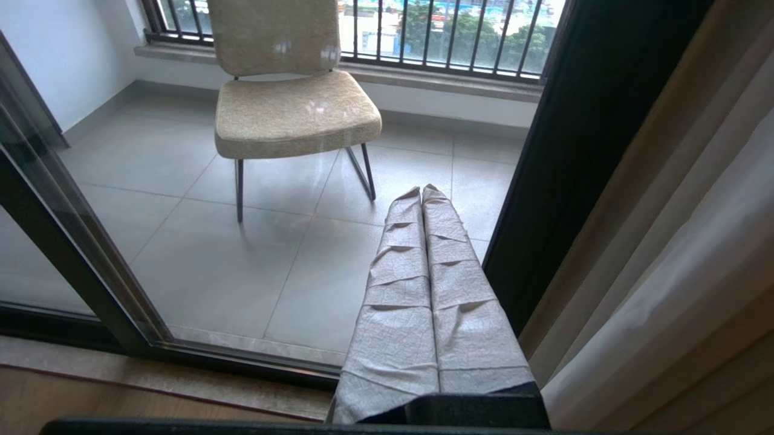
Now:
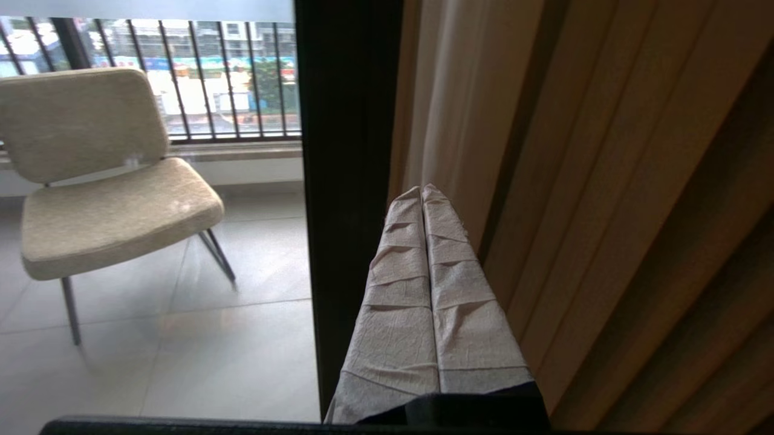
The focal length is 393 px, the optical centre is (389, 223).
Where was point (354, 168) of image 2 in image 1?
[614, 59]
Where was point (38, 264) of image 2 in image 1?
[225, 142]
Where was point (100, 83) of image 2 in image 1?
out of view
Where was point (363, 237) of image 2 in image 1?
[586, 153]
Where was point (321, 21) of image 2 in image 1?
out of view
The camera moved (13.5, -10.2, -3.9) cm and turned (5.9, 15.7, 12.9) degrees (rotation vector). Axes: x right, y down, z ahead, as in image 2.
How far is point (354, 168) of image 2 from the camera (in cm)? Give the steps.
Match in image 1: (614, 59)
Lens distortion: small
Corrected for the turn = (614, 59) rotated by (-5.9, -15.7, -12.9) degrees = (452, 89)
Parallax in x = 452 - 354 = 98 px
Pixels from centre = 452 - 389 = 63 px
Depth = (focal length * move right - pixels from centre * move ahead) / parallax = (393 * 13.5 - 63 * (-3.9)) / 98 = (5305.5 - (-245.7)) / 98 = 5551.2 / 98 = 56.6 cm
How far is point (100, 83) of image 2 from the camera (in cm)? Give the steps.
Match in image 1: out of view, so can't triangulate
Depth ~ 146.8 cm
